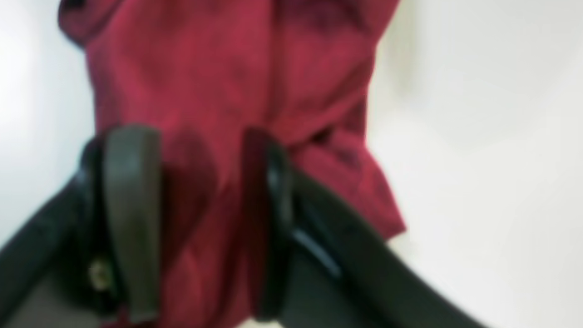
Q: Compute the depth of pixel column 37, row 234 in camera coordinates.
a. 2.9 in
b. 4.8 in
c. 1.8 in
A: a
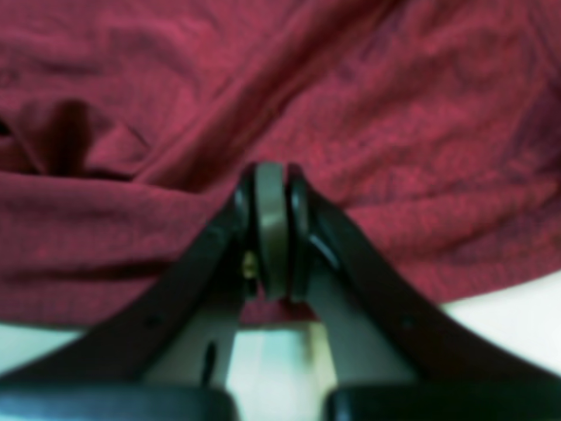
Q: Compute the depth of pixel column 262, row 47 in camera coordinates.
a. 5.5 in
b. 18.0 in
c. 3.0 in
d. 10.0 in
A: a
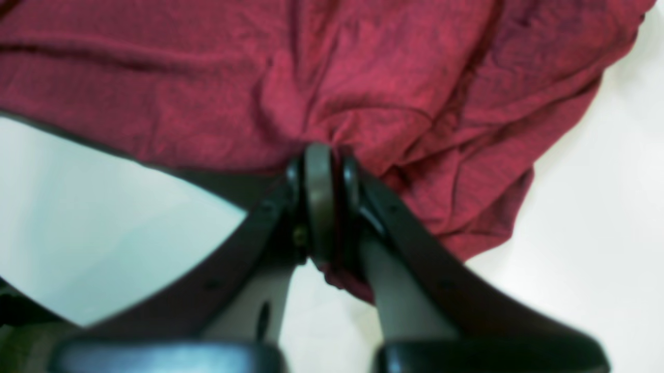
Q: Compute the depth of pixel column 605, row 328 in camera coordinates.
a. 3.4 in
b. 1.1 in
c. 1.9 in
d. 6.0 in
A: d
